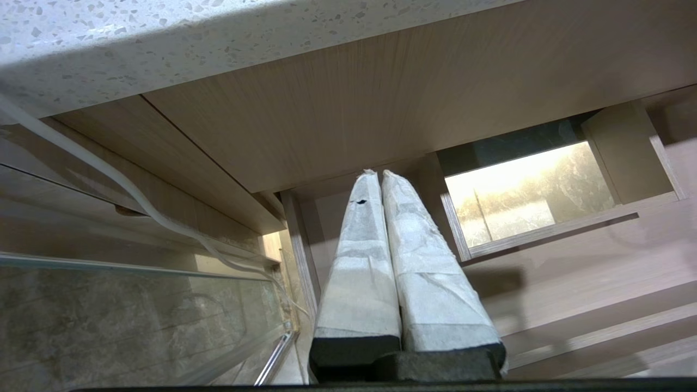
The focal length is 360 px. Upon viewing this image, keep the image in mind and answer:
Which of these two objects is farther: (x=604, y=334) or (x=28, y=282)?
(x=28, y=282)

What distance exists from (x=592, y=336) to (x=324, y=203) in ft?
1.664

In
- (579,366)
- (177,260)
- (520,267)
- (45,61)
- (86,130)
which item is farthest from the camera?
(520,267)

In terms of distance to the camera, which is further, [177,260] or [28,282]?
[28,282]

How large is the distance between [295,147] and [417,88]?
0.130 meters

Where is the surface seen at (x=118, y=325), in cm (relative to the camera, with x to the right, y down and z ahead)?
(-56.6, 32.8, 85.2)

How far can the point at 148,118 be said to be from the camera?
22.9 centimetres

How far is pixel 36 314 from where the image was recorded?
0.864 metres

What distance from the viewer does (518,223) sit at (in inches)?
27.71

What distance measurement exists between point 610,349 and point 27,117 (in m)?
0.696

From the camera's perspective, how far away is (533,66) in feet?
1.070

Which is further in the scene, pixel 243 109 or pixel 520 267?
pixel 520 267

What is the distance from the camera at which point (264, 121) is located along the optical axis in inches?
10.94

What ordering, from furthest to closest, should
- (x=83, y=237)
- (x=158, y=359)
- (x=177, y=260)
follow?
(x=158, y=359)
(x=177, y=260)
(x=83, y=237)

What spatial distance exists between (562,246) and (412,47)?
617 millimetres

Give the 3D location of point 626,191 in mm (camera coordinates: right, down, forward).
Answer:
(545, -5, 663)

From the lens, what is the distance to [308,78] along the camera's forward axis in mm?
238

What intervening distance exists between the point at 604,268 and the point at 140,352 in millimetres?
1048

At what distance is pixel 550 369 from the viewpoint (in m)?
0.502

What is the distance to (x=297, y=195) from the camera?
617mm

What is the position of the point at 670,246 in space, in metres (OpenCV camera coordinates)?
(0.644, 0.106, 0.677)

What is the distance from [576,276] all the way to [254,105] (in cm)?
69.7

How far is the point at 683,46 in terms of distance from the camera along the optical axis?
15.43 inches
